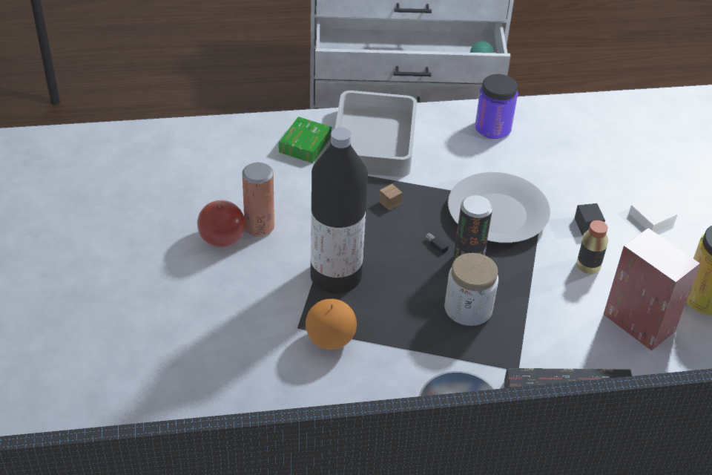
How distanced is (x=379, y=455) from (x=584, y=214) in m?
0.756

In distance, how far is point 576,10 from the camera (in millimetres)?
3908

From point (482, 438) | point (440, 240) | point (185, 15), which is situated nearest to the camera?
point (482, 438)

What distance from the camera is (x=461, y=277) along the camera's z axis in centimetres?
176.3

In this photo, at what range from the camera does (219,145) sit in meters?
2.122

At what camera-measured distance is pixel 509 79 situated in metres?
2.123

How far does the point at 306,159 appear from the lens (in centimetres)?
209.6

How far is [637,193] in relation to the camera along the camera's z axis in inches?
81.54

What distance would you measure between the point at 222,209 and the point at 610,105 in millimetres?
859

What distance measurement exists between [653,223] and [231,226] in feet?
2.461

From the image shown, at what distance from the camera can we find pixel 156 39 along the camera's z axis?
3.692m

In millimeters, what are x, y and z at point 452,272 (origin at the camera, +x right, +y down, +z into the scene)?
(155, 56, 1774)

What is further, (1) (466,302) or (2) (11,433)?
(1) (466,302)

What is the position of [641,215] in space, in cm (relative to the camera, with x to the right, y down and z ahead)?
(51.4, -3.9, 200.1)

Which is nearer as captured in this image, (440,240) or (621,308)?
(621,308)

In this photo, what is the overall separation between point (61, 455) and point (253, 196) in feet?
2.243

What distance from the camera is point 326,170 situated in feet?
5.562
